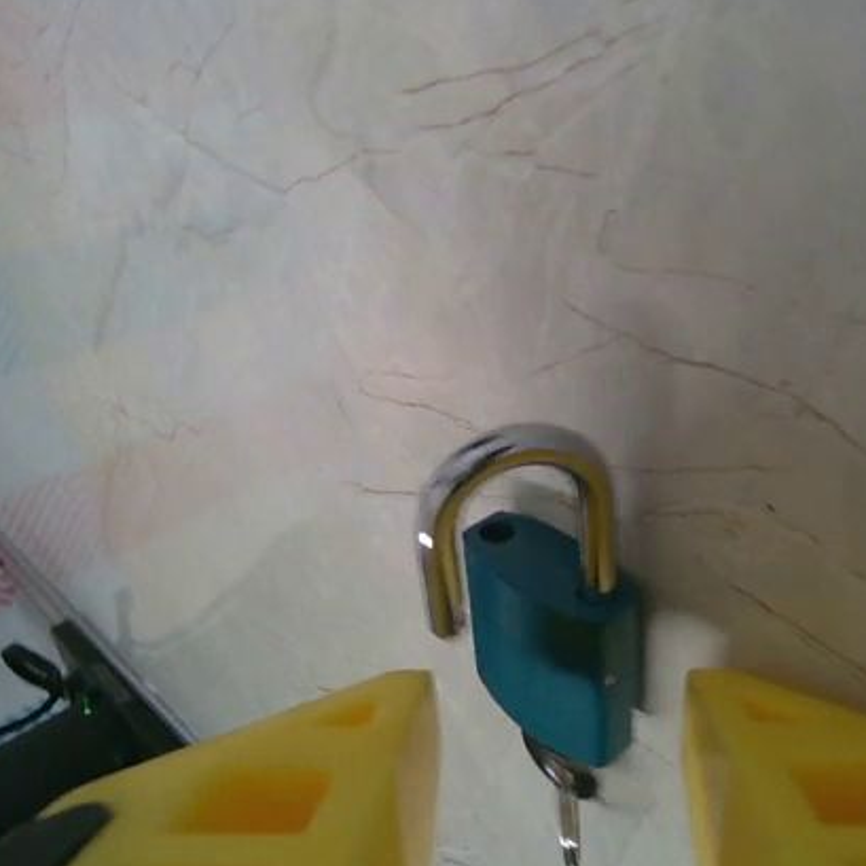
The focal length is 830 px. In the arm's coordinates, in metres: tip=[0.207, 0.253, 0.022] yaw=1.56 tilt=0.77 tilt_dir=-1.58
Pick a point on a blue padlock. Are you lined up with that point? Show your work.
Blue padlock: pixel (555, 619)
Spot straight below the gripper: (591, 685)
Error right in the picture ≈ -0.005 m
Error up in the picture ≈ 0.008 m
Picture right, in the arm's axes = (cos(yaw), sin(yaw)) = (cos(1.56), sin(1.56)) = (0.011, 1.000)
Picture up, in the arm's axes = (-sin(yaw), cos(yaw)) = (-1.000, 0.011)
Move = error right × picture right + error up × picture up = -0.005 × (0.011, 1.000) + 0.008 × (-1.000, 0.011) = (-0.008, -0.005) m
Target = tip + move = (0.207, 0.253) + (-0.008, -0.005) = (0.199, 0.248) m
Length of the move = √((-0.008)² + (-0.005)²) = 0.009 m
Lined up (within 0.02 m)? 0.009 < 0.02, so yes
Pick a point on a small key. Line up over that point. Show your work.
Small key: pixel (566, 805)
Spot straight below the gripper: (591, 685)
Error right in the picture ≈ -0.013 m
Error up in the picture ≈ -0.039 m
Picture right, in the arm's axes = (cos(yaw), sin(yaw)) = (cos(1.56), sin(1.56)) = (0.011, 1.000)
Picture up, in the arm's axes = (-sin(yaw), cos(yaw)) = (-1.000, 0.011)
Move = error right × picture right + error up × picture up = -0.013 × (0.011, 1.000) + (-0.039) × (-1.000, 0.011) = (0.039, -0.013) m
Target = tip + move = (0.207, 0.253) + (0.039, -0.013) = (0.246, 0.240) m
Length of the move = √(0.039² + (-0.013)²) = 0.041 m
Lined up to begin with (within 0.02 m)? 0.041 ≥ 0.02, so no
